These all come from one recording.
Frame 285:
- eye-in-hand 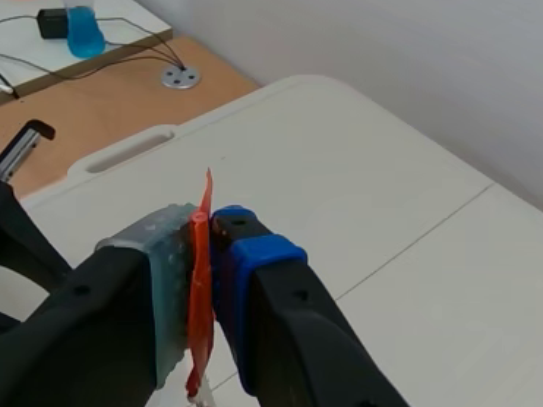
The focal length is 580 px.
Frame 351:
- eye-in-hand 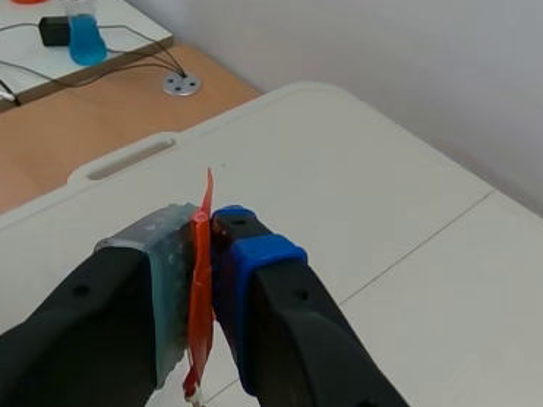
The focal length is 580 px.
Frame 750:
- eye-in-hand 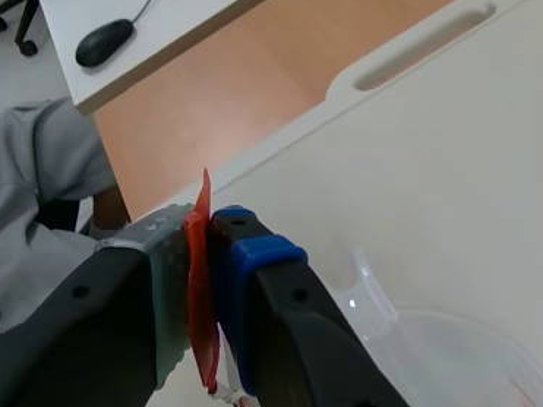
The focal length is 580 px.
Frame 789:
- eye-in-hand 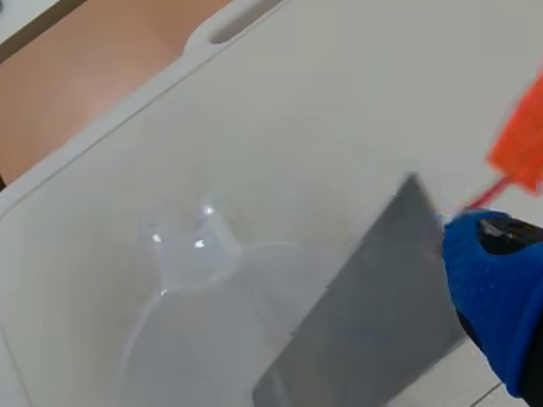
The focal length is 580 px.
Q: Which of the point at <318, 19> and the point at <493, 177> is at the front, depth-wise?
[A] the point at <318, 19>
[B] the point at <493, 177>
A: B
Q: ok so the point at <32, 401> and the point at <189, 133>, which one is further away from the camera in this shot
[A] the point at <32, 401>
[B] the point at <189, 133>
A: B
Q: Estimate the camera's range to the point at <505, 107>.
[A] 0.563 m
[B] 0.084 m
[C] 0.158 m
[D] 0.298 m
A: D
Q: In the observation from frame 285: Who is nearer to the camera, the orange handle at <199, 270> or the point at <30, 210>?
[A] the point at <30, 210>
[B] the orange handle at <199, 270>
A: B
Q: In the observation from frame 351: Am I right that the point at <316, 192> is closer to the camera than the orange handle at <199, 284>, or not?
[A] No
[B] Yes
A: A
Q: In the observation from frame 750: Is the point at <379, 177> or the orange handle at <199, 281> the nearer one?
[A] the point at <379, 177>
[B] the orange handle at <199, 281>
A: B
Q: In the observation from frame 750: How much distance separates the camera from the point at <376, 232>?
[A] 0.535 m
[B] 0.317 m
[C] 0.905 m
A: B
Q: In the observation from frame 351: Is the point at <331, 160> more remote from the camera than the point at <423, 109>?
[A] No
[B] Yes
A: A
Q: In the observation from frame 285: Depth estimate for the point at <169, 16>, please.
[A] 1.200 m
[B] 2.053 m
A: A
